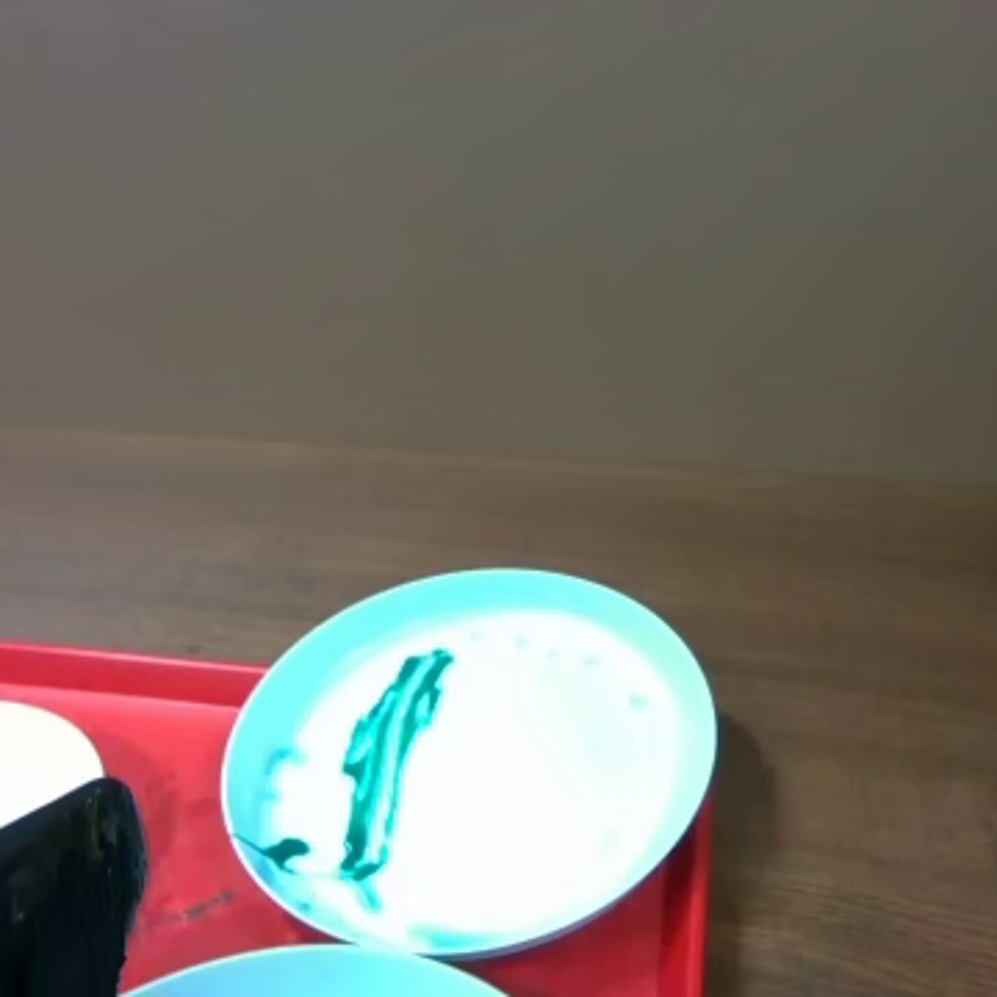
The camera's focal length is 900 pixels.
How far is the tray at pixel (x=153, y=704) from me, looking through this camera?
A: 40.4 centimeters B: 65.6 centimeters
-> A
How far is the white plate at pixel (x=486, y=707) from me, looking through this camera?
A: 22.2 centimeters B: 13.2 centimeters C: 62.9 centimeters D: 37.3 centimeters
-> D
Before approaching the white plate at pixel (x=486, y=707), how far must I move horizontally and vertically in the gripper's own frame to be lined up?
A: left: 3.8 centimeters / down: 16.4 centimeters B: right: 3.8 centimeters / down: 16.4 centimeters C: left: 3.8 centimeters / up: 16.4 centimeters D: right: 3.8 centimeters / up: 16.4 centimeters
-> A
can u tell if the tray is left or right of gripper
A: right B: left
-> B
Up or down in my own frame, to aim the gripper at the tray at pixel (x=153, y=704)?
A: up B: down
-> B
